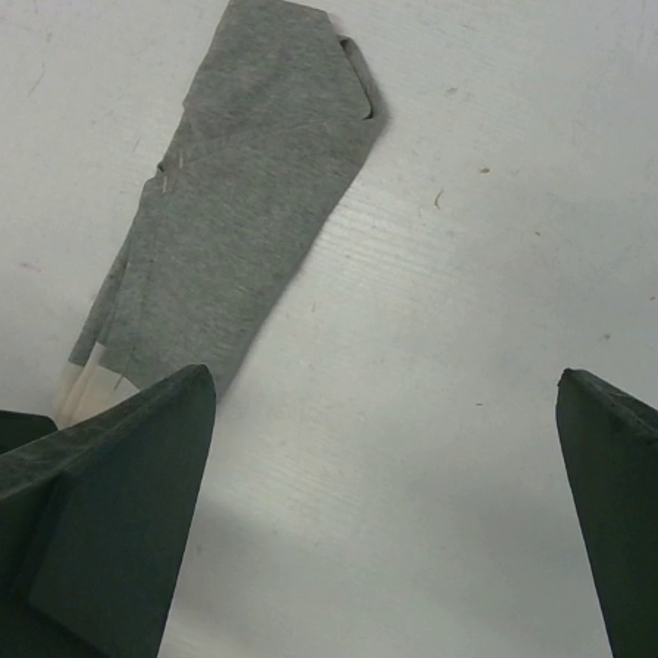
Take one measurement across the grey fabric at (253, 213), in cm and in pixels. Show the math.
Physical span ~ 9.3 cm
Endpoints: (157, 168), (311, 240)
Apparent span = sqrt((311 - 157)**2 + (240 - 168)**2) = 170 px
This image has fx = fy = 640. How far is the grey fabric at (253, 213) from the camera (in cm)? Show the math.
Distance = focal length * physical span / apparent span = 640 * 9.3 / 170 = 35.0 cm
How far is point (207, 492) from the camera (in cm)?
33.8
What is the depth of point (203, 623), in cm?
33.5
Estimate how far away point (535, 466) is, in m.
0.328
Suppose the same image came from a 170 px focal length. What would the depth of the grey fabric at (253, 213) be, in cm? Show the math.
Distance = focal length * physical span / apparent span = 170 * 9.3 / 170 = 9.3 cm
